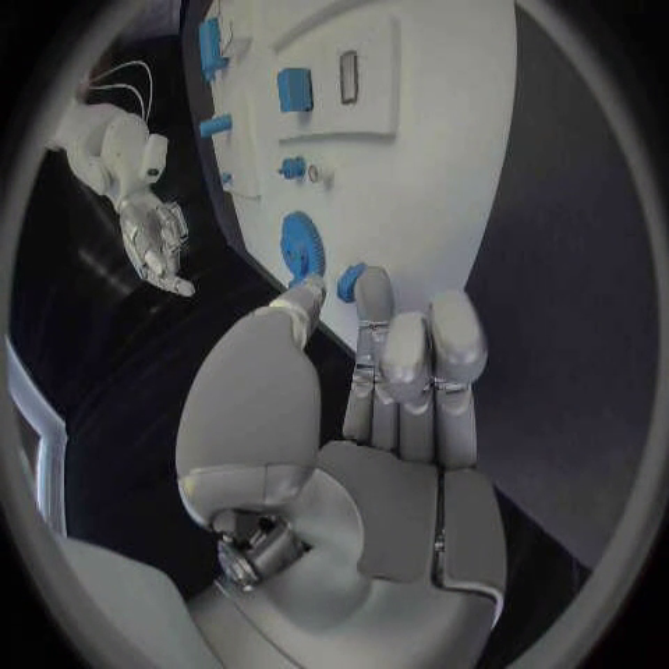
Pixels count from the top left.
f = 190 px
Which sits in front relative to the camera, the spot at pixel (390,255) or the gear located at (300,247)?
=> The spot at pixel (390,255).
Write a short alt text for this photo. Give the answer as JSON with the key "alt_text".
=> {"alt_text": "Wrist-camera view of a grey robot hand reaching toward blue parts on a white board, with another robot hand at the left"}
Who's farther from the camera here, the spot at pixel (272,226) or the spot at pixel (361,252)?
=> The spot at pixel (272,226).
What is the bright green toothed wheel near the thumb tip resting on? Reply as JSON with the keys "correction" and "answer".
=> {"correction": "The toothed wheel near the thumb tip is blue, not bright green.", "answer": "It is on the white board."}
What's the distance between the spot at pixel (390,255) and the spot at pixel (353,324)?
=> Roughly 0.081m.
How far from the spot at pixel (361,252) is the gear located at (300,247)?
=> Roughly 0.068m.
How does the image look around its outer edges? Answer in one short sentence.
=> The corners are dark, with a rounded rim framing the view.
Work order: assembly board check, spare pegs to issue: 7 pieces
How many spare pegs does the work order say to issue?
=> 7 pieces
